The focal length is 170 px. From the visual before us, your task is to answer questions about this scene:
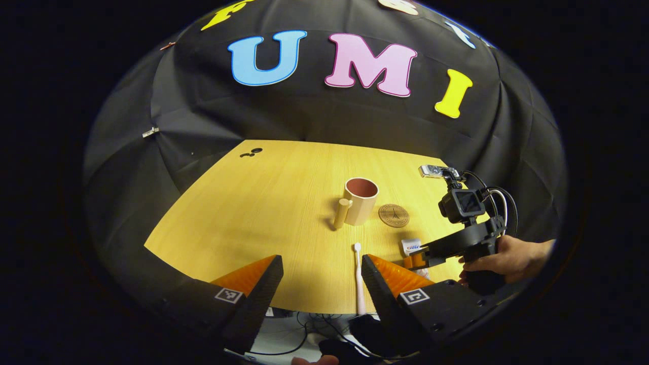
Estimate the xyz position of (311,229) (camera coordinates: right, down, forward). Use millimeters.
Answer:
(-29, 110, 351)

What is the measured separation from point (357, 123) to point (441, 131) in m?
0.43

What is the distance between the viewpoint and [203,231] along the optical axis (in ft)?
0.98

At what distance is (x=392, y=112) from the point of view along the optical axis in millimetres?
581

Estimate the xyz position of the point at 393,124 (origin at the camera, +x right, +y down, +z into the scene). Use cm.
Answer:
(30.5, -31.2, 62.3)

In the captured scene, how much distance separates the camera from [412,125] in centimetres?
60.9

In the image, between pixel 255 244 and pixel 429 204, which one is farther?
pixel 429 204

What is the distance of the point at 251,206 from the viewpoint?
1.290 ft

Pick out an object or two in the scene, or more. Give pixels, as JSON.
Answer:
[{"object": "toothbrush", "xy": [358, 278]}]

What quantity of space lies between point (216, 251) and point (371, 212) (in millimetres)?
393

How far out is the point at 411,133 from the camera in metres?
0.64

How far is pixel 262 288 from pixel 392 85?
0.71m

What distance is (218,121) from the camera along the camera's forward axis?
576mm

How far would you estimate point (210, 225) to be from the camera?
1.047 feet

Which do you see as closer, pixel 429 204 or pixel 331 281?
pixel 331 281

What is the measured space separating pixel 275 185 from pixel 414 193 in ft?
1.49

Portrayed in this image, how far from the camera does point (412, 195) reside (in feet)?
1.58

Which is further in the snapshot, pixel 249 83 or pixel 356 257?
pixel 249 83
